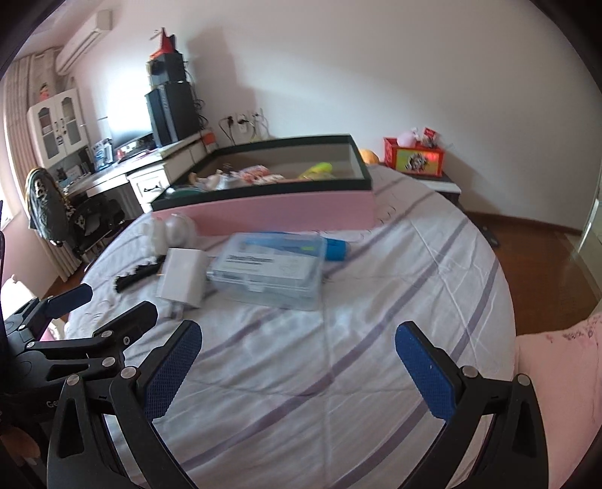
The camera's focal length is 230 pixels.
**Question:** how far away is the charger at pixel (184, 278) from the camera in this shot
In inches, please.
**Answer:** Somewhere near 7.2 in.

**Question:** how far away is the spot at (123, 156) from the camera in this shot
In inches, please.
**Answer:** Somewhere near 54.0 in.

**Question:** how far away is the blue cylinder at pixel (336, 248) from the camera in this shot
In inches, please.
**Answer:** Somewhere near 8.3 in.

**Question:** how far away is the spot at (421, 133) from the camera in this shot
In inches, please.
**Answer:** Somewhere near 43.9 in.

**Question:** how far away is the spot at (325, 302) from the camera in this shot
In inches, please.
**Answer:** Somewhere near 7.0 in.

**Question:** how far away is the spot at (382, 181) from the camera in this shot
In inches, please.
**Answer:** Somewhere near 13.0 in.

